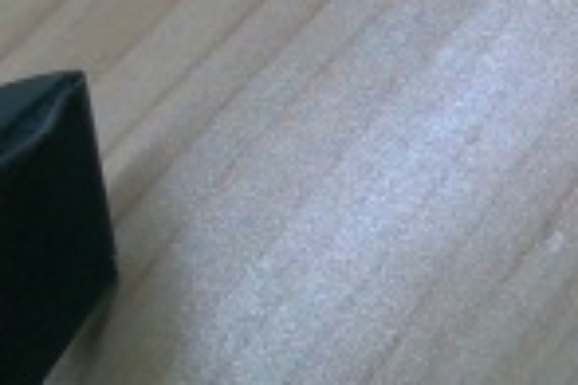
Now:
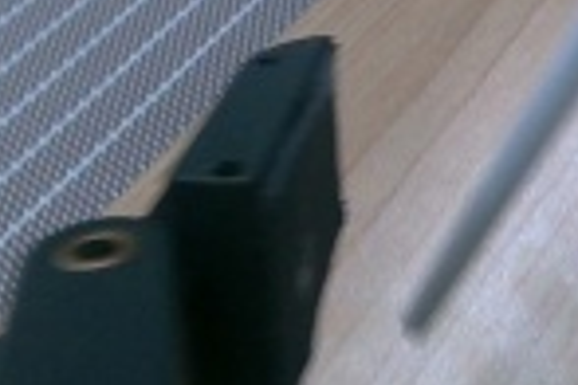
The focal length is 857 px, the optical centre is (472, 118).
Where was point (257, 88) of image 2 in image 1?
on the gripper
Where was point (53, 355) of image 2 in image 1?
on the gripper
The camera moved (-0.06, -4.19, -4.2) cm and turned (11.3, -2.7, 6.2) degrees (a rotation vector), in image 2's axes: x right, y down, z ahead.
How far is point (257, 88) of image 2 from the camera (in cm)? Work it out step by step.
Match in image 1: it moves with the camera, so can't triangulate
Depth by eye ≈ 9.7 cm
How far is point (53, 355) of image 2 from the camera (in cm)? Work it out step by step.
Match in image 1: it moves with the camera, so can't triangulate
Depth by eye ≈ 6.5 cm
